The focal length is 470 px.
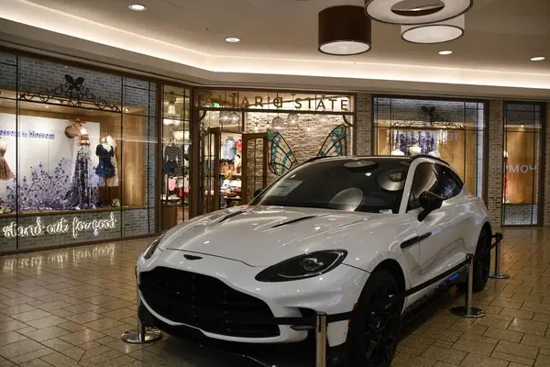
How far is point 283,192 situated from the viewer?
402cm

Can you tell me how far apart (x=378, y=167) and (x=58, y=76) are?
6563mm

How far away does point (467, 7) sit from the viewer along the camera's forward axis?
4.37 meters

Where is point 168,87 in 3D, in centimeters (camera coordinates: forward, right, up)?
(997, -229, 205)

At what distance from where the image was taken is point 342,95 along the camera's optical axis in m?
11.3

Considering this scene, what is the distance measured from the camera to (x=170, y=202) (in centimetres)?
1012

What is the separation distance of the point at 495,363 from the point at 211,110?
334 inches

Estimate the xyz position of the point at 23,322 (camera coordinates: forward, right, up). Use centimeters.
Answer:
(403, -218, -120)

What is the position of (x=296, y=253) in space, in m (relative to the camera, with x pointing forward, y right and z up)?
(2.65, 0.12, -0.40)

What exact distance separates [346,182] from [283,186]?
60 centimetres

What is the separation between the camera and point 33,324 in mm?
3984

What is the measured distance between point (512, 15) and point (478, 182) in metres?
5.75

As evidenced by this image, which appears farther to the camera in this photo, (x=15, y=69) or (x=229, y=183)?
(x=229, y=183)

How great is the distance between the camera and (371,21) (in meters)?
7.44

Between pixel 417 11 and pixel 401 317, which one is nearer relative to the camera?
pixel 401 317

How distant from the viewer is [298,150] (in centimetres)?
1181

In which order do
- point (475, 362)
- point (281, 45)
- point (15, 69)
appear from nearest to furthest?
point (475, 362) < point (15, 69) < point (281, 45)

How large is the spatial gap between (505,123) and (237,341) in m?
11.8

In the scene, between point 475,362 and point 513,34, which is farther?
point 513,34

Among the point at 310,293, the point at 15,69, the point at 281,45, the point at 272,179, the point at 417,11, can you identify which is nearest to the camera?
the point at 310,293

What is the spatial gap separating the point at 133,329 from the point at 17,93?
5487mm

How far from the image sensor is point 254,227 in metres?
3.06

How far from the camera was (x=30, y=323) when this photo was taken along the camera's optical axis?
4.01 metres
